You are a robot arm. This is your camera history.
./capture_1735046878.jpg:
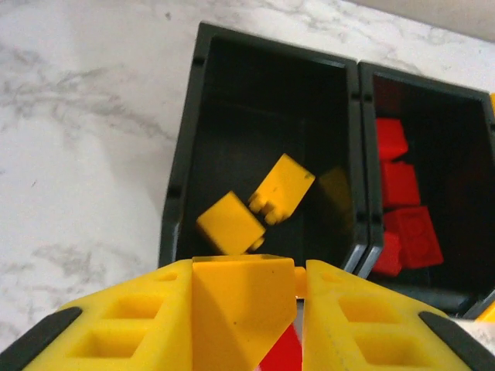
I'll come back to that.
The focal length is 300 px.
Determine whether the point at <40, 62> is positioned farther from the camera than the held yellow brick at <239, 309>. yes
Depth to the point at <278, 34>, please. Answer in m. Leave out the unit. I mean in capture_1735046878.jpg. 0.325
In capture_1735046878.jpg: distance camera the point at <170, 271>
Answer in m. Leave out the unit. 0.083
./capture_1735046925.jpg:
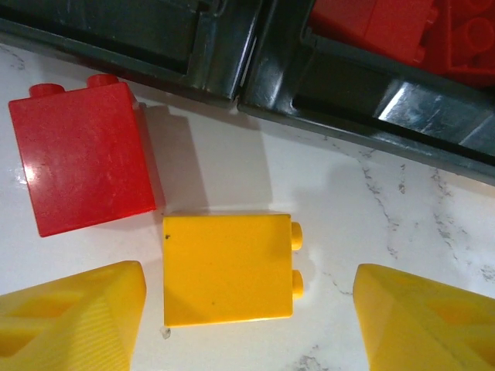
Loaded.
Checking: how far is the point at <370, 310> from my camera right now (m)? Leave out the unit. 0.083
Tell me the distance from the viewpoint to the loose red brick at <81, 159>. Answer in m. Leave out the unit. 0.084
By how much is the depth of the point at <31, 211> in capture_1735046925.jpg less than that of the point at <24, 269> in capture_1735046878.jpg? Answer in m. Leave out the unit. 0.096
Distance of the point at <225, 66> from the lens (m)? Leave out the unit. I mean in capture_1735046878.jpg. 0.233
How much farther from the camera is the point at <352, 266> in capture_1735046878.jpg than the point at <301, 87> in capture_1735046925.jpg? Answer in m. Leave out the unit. 0.100
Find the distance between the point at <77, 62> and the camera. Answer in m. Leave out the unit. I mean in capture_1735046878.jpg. 0.264
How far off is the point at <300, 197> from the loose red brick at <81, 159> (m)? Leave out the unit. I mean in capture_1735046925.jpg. 0.082
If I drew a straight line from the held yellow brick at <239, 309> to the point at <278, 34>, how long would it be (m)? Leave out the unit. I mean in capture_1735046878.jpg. 0.315
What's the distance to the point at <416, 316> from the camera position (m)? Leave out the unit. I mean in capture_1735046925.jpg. 0.062
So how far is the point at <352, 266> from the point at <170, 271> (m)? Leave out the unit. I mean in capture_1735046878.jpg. 0.140
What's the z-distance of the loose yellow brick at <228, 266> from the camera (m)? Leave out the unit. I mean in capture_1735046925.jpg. 0.089
